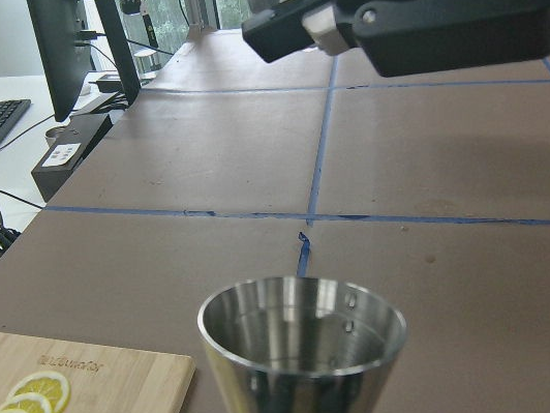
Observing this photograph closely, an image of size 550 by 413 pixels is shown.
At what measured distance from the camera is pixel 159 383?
0.43 metres

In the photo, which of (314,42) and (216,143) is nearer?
(314,42)

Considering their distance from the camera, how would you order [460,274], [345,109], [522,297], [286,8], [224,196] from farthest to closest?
[345,109], [224,196], [460,274], [522,297], [286,8]

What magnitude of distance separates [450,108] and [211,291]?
538mm

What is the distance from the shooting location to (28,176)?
0.98m

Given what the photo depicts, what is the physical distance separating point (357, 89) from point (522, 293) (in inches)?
21.19

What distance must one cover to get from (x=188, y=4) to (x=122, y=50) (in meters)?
0.34

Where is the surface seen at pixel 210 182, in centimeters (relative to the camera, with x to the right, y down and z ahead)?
(-9.7, -3.6, 71.9)

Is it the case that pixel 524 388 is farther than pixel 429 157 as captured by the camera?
No

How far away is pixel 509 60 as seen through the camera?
16.6 centimetres

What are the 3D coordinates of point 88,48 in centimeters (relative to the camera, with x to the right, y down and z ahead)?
(-41.9, -35.5, 107.4)

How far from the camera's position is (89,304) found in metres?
0.54

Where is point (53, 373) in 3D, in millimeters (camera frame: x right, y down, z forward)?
(-210, 158, 442)

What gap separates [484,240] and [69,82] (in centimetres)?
77.6

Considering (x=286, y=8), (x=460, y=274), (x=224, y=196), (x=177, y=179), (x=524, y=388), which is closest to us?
(x=286, y=8)

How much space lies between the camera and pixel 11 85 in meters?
1.44

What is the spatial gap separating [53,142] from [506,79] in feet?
2.92

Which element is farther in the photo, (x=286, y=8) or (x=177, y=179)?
(x=177, y=179)

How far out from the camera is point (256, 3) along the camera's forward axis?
0.660 ft

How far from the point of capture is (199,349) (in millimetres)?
476

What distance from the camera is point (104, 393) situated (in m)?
0.42

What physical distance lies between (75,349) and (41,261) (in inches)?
7.40

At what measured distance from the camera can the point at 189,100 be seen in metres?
0.97
